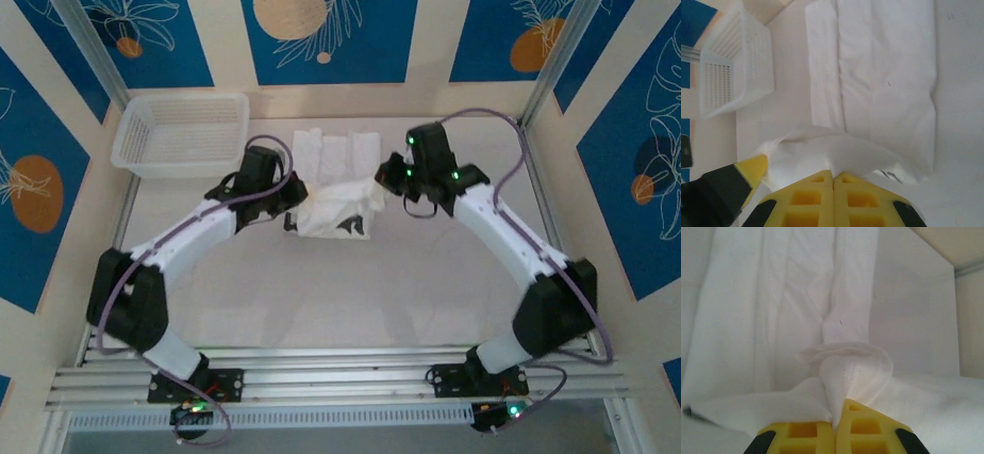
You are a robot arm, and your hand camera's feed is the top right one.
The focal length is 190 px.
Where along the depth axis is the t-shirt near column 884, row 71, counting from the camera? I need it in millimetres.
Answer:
Roughly 309mm from the viewpoint.
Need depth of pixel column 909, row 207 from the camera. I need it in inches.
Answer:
That's 2.4in.
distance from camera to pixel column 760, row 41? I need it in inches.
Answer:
I'd estimate 19.3in.
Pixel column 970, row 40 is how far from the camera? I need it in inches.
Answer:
Maybe 9.2in.
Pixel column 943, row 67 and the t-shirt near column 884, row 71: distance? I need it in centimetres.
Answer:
~8.6cm
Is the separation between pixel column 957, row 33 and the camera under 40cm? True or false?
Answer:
true
